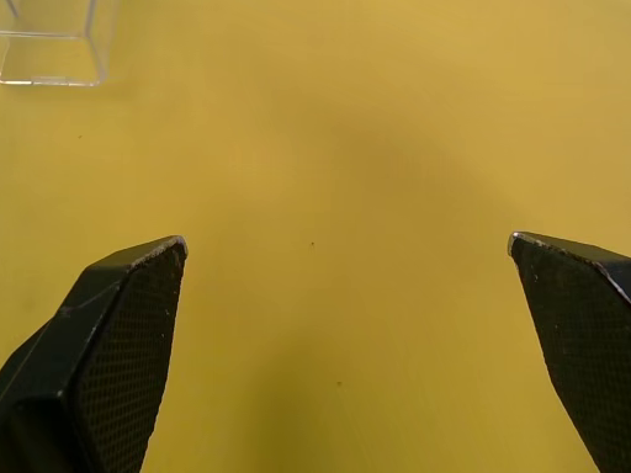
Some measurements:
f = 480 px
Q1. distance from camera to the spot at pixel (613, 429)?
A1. around 2.8 inches

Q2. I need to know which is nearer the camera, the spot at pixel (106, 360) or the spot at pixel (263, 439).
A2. the spot at pixel (106, 360)

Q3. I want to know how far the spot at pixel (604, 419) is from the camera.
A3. around 2.9 inches

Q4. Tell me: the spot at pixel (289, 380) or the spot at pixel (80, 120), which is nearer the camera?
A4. the spot at pixel (289, 380)

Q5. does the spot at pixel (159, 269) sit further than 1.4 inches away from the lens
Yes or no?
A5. yes

